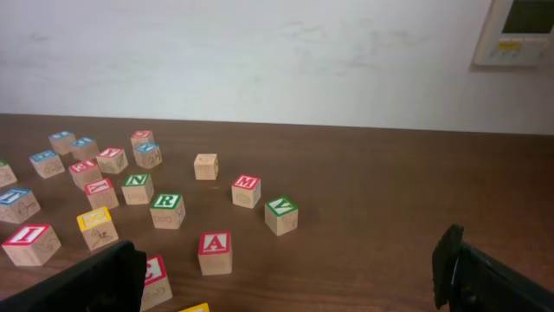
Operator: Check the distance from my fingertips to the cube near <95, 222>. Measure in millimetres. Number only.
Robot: 293
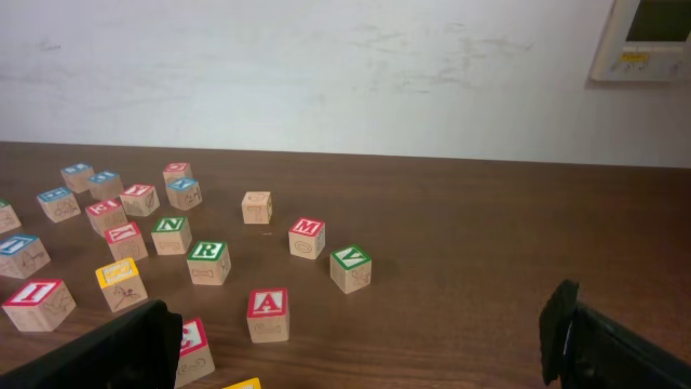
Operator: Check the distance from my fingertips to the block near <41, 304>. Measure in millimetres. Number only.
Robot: 312
